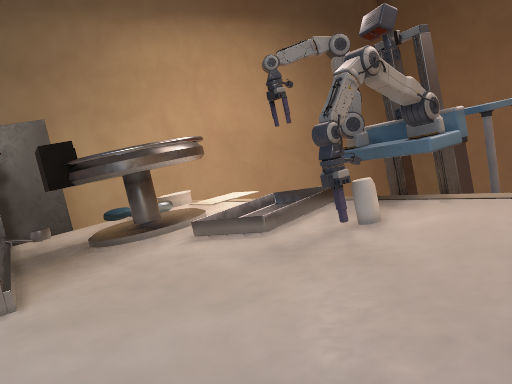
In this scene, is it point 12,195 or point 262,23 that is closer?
point 12,195

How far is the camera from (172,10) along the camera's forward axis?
4707 mm

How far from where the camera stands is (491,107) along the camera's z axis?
1643mm

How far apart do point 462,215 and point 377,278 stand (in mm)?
465

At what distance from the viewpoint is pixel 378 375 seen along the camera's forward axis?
506mm

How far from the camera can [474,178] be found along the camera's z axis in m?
5.540

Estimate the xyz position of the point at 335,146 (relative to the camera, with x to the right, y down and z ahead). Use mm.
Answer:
(220, -126, 1214)

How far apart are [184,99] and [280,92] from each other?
123.64 inches

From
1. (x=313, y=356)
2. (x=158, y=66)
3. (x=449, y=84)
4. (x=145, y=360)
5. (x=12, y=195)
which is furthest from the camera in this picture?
(x=449, y=84)

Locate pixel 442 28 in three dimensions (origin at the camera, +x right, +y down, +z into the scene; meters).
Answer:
(2.306, -2.022, 5.435)

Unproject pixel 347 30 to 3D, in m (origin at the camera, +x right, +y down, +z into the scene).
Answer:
(1.229, -2.169, 5.902)

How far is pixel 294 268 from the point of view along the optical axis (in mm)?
1006

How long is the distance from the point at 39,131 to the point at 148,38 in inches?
67.64

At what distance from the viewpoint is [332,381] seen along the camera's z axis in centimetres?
51.4

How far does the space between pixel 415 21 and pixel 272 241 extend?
539.0 centimetres

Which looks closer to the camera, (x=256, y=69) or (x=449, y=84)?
(x=256, y=69)

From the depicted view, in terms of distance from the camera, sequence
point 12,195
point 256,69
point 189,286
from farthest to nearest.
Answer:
point 256,69 → point 12,195 → point 189,286

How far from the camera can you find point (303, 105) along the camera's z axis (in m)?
5.517

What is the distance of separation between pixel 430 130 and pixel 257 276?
89.4cm

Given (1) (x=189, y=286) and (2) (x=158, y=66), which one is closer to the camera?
(1) (x=189, y=286)

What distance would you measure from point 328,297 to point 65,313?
65.1cm

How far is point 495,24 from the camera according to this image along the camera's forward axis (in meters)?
4.886

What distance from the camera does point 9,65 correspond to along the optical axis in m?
3.946
